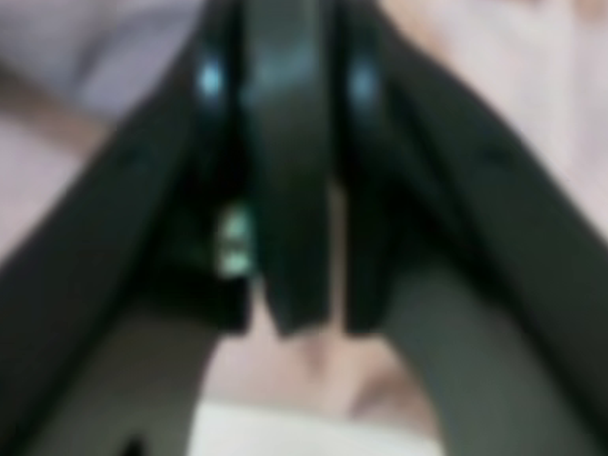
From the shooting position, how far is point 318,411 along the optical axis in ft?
0.60

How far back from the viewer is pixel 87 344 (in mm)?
66

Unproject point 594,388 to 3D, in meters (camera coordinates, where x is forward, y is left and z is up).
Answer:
(0.060, -0.019, -0.011)

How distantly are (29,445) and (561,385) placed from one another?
0.04 metres

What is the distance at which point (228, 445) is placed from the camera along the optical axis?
0.581ft

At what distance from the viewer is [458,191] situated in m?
0.08

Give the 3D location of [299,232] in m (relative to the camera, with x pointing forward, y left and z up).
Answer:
(0.095, 0.000, 0.000)

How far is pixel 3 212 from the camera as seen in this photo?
141mm

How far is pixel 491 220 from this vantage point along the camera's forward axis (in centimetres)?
7.6

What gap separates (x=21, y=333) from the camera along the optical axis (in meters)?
0.07

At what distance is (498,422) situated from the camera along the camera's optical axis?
7.7 cm

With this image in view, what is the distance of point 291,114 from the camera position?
90 millimetres

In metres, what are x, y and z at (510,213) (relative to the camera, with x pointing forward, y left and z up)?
(0.077, -0.018, 0.001)
